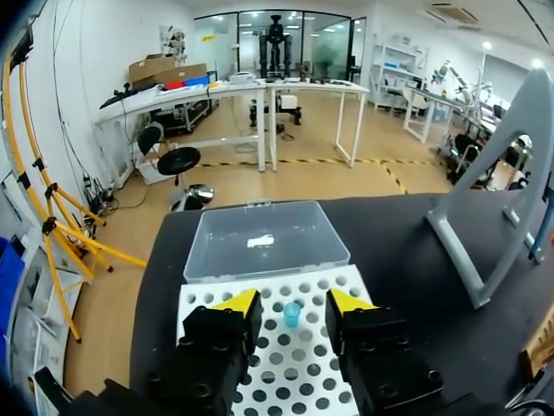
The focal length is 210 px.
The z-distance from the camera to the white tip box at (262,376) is 0.090 meters.
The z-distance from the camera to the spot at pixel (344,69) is 4.529 meters.
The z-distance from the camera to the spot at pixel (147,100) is 1.268 meters.
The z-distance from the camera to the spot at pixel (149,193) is 1.629 meters.
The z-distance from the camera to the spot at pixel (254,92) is 1.313 meters.
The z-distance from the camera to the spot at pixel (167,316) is 0.173 meters.
